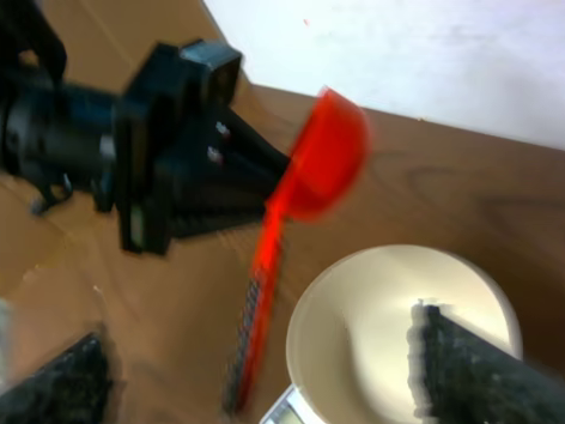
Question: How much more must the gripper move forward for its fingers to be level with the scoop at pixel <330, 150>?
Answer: Roughly 8.7 centimeters.

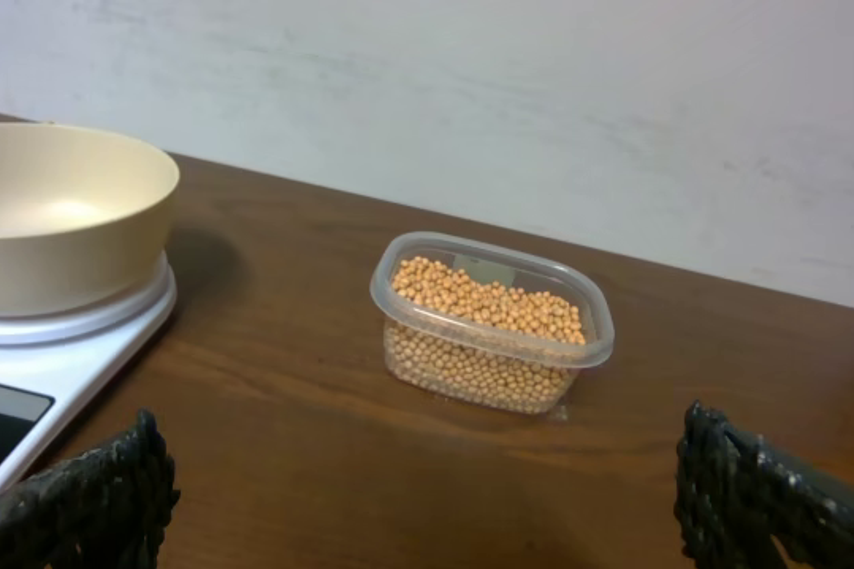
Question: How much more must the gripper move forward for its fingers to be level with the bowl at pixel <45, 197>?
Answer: Roughly 28.0 centimeters.

